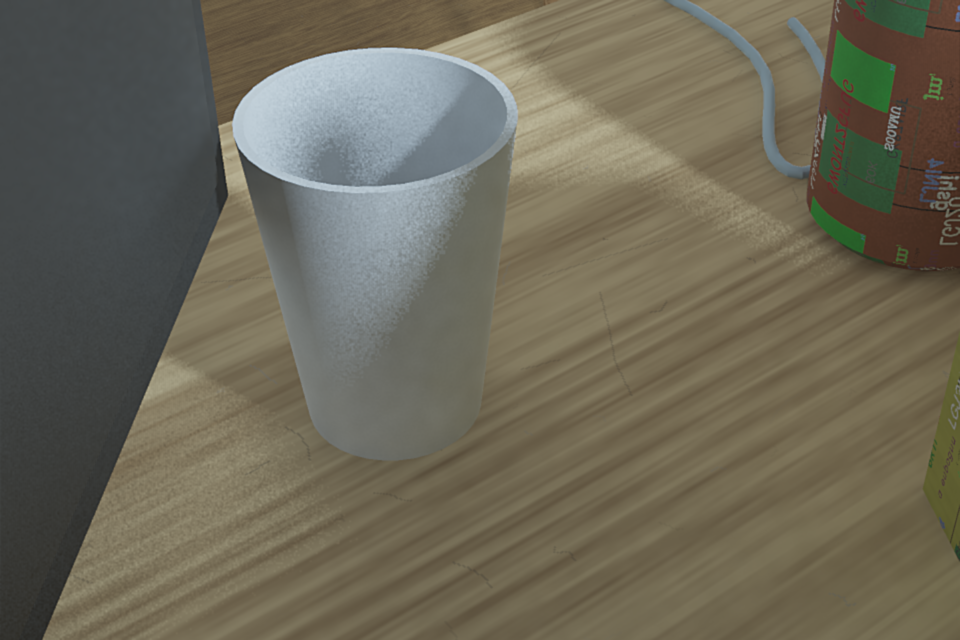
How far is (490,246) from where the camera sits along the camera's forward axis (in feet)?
1.420

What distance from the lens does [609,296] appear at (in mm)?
537

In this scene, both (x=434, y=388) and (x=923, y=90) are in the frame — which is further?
(x=923, y=90)

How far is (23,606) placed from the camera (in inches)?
11.64

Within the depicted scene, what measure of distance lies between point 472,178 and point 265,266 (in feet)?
0.563

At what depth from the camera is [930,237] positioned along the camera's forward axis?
0.530 metres

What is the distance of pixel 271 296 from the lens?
540 millimetres

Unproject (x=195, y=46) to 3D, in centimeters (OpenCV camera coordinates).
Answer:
(-7.7, -7.4, 39.7)

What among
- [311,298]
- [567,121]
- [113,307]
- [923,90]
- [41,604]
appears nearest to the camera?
[41,604]

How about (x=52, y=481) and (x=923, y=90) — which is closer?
(x=52, y=481)

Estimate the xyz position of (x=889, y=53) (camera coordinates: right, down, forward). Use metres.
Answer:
(0.138, -0.090, 0.497)

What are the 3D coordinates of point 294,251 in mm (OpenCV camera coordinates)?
(-53, -19, 418)

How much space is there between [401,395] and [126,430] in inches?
4.42

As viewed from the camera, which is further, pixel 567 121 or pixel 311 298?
pixel 567 121

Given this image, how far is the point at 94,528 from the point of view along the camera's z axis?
0.449m

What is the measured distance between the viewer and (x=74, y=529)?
1.062 ft

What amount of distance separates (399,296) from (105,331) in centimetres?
10.6

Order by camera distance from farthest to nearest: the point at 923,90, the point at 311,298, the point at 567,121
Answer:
1. the point at 567,121
2. the point at 923,90
3. the point at 311,298

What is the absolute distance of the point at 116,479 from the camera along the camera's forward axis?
0.466 m

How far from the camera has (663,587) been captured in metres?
0.427

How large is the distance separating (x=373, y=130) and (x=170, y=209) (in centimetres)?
10.4

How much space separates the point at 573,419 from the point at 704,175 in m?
0.160

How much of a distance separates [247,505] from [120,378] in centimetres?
11.7
